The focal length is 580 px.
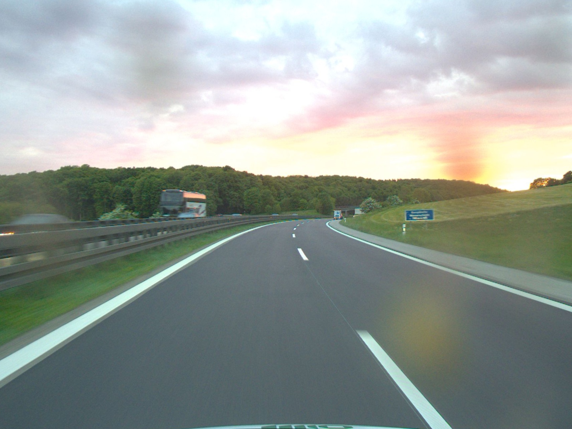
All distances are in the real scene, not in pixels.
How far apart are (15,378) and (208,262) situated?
11.8 metres

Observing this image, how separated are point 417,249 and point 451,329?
57.4 ft

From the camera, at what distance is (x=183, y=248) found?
71.4 ft

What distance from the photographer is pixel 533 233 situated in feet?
122

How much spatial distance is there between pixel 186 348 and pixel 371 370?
6.86 ft

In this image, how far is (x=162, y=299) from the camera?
32.6 feet

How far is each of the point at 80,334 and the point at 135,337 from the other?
0.68 metres

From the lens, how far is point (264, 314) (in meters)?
8.57

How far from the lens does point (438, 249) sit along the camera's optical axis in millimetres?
24967

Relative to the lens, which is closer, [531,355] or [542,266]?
[531,355]

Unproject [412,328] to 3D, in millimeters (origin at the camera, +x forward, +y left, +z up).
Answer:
(7843, -1713, -1462)

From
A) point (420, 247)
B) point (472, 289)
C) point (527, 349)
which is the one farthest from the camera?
point (420, 247)

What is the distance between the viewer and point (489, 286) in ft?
40.7

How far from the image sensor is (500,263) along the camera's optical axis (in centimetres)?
1845

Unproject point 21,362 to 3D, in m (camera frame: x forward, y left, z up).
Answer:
(5.73, 2.64, -1.41)

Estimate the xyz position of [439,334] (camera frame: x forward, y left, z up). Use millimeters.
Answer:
(7406, -1952, -1460)

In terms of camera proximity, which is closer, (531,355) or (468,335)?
(531,355)

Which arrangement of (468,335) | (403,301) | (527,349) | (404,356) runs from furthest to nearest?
(403,301) → (468,335) → (527,349) → (404,356)

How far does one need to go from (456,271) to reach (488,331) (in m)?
8.32

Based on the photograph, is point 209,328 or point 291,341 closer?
point 291,341

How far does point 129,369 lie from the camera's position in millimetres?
5577

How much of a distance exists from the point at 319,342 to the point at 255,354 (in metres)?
0.96

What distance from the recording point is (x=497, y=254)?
64.8 ft
